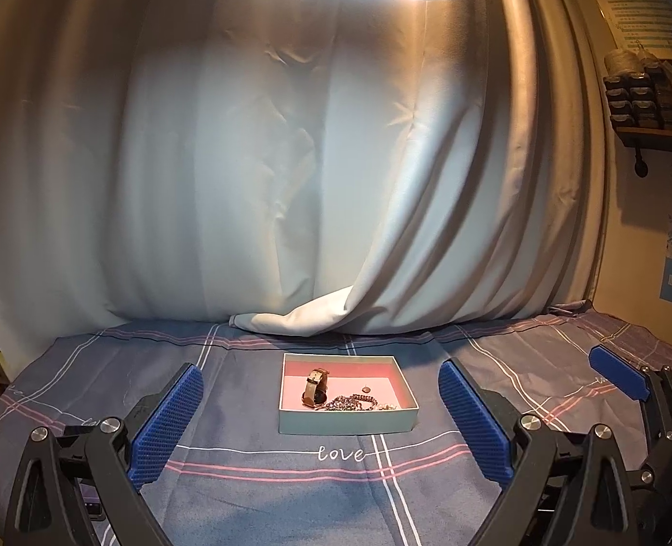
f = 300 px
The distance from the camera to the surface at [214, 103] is 41 cm.
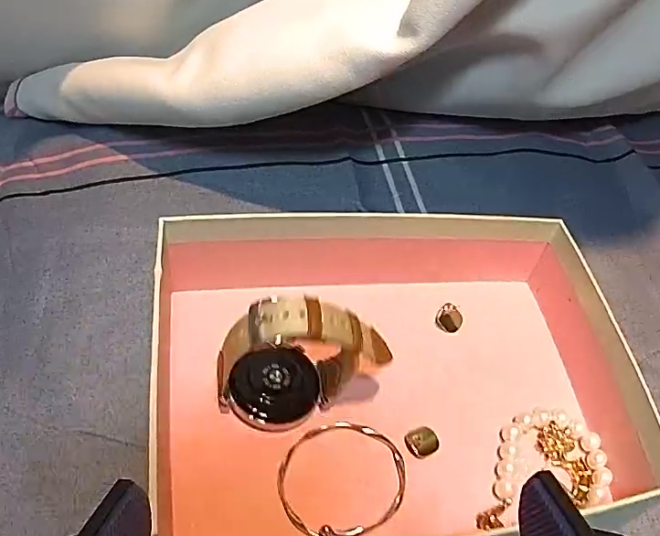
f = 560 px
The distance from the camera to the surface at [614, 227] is 35 cm.
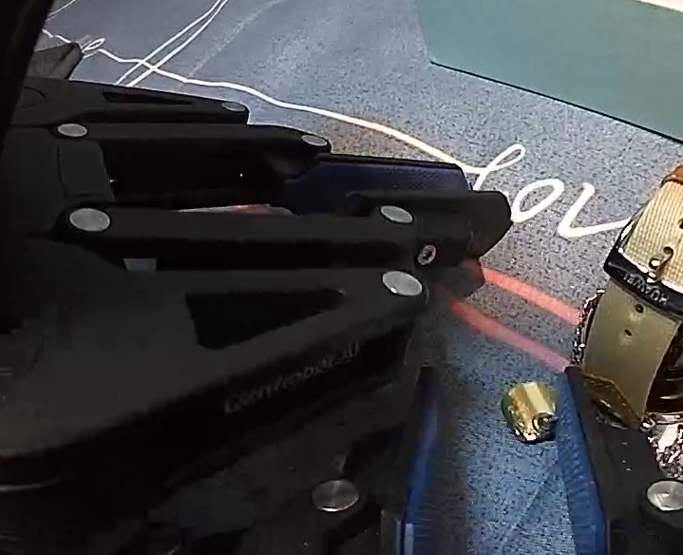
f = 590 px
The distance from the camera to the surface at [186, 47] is 31 cm.
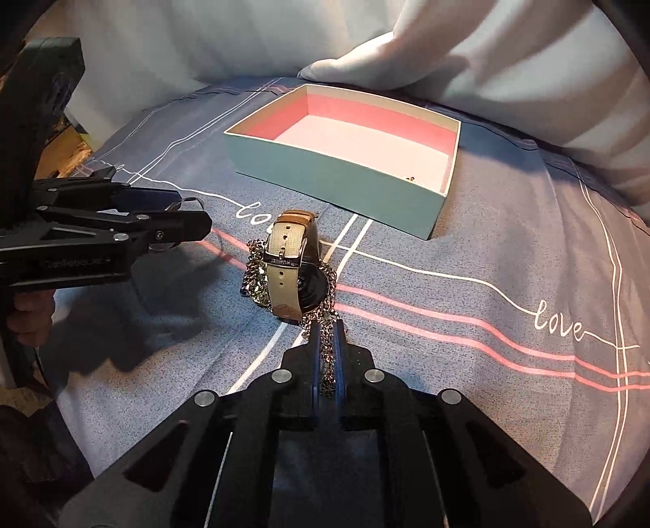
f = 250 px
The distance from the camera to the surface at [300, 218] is 13 cm.
